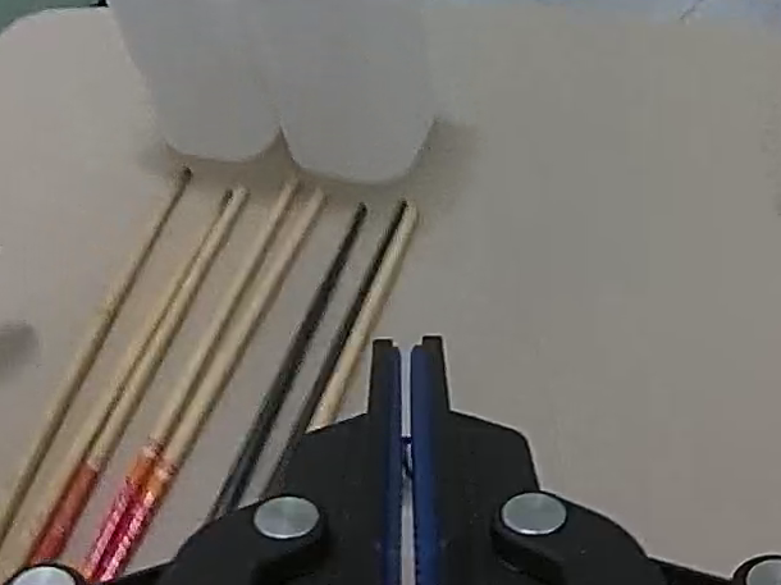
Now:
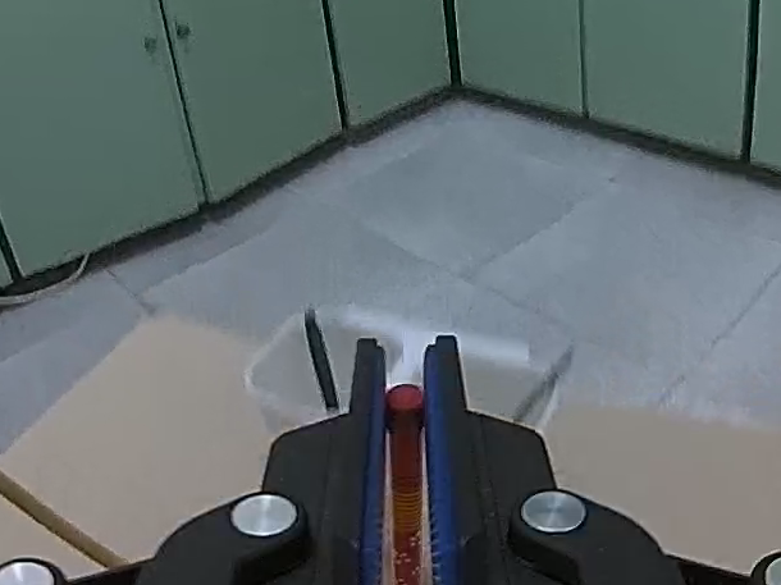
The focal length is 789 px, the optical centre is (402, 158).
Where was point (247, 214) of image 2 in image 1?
out of view
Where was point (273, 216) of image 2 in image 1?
out of view
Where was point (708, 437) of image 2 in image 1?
[616, 31]
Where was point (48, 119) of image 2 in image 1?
out of view
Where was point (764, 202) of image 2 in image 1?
out of view
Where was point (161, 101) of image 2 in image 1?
out of view
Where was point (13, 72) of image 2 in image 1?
out of view
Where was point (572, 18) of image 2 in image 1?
out of view
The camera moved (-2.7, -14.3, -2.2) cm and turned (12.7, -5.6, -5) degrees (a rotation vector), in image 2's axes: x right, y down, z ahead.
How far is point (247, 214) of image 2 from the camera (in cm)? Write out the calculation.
Same point in image 1: out of view, so can't triangulate
Depth by eye ≈ 189.4 cm
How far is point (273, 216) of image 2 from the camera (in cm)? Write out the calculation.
Same point in image 1: out of view, so can't triangulate
Depth by eye ≈ 186.4 cm
